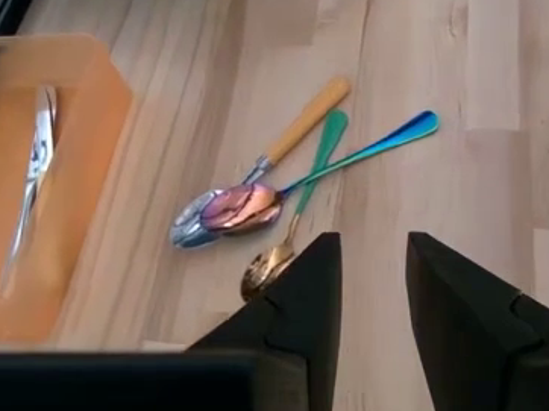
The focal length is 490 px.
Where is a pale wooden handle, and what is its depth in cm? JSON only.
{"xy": [334, 91], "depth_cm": 42.3}
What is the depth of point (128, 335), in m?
0.36
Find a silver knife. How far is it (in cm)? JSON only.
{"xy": [47, 117], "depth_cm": 47.0}
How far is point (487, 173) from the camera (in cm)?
36.9
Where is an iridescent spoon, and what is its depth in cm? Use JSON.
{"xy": [243, 208], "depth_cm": 36.9}
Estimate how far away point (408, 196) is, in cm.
37.2
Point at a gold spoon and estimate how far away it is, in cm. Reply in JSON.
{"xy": [270, 261], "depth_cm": 35.7}
